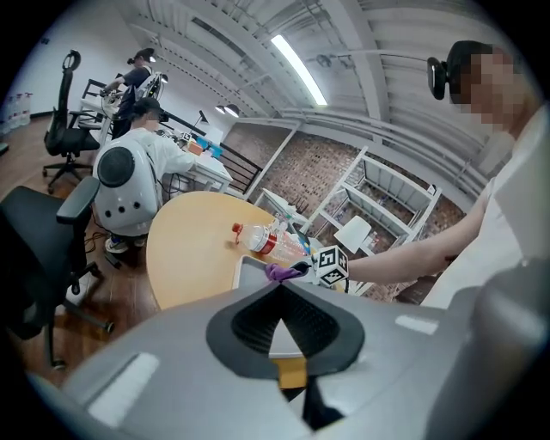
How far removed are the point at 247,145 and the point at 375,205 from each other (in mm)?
4496

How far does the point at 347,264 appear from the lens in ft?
1.025

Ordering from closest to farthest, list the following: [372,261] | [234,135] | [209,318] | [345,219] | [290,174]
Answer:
[209,318] → [372,261] → [345,219] → [290,174] → [234,135]

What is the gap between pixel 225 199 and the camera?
721mm

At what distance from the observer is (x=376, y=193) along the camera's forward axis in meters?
1.627

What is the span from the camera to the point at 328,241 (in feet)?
6.318

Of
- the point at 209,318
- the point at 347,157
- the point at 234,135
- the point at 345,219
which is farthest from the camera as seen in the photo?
the point at 234,135

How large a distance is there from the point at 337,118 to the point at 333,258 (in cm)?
281.8

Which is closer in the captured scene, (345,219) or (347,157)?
(345,219)

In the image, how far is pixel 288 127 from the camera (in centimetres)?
317.3

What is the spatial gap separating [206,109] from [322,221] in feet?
18.556

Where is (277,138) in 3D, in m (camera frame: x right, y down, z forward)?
(-0.005, -2.298, 3.376)

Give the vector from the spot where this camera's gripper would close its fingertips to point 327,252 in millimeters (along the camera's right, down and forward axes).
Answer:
(129, 38, 223)

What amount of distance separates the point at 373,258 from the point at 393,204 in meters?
1.772

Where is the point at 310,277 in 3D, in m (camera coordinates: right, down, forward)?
(0.097, 0.170, 0.352)

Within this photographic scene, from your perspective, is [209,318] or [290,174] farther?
[290,174]

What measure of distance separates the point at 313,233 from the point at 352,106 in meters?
2.393

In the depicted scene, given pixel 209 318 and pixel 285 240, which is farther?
pixel 285 240

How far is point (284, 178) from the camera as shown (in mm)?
2905

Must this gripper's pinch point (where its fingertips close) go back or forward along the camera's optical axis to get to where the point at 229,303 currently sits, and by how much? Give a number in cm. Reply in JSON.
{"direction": "back", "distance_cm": 4.2}

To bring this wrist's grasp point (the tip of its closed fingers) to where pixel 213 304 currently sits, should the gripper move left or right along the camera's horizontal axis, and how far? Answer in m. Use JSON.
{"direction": "left", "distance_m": 0.047}

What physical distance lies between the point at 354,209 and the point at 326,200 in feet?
2.170

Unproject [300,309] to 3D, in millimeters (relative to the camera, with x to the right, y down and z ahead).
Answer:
(16, 64, 80)

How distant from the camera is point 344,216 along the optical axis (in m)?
1.847

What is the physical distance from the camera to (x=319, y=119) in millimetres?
2301

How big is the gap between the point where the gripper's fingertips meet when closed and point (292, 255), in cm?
44.6

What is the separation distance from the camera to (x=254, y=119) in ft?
13.799
